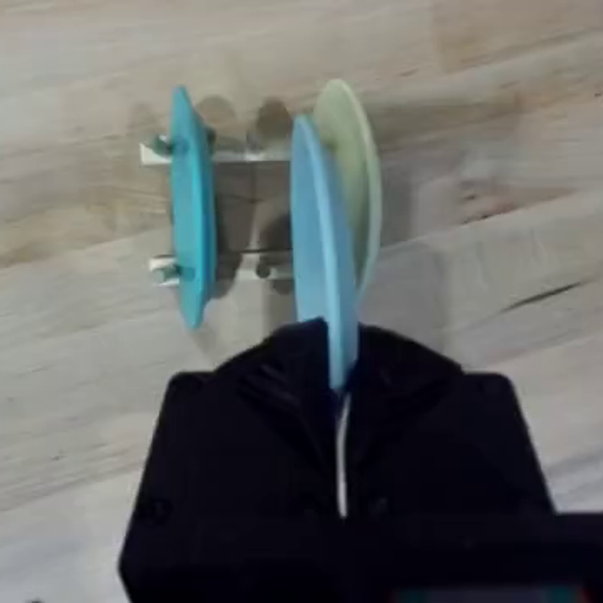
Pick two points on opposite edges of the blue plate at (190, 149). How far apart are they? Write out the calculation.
Actual size ≈ 10.0 cm
Edge pixels: (187, 95), (199, 323)
Size in the image = √((199 - 187)² + (323 - 95)²) = 228 px
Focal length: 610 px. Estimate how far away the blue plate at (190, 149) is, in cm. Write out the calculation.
Distance from the camera = focal length · actual size / size in the image = 610 · 10.0 / 228 = 26.8 cm
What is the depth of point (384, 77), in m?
0.367
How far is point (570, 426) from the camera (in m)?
0.404
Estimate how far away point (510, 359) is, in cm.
39.4
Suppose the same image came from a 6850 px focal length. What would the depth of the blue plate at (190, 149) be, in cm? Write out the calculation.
Distance from the camera = focal length · actual size / size in the image = 6850 · 10.0 / 228 = 300.4 cm
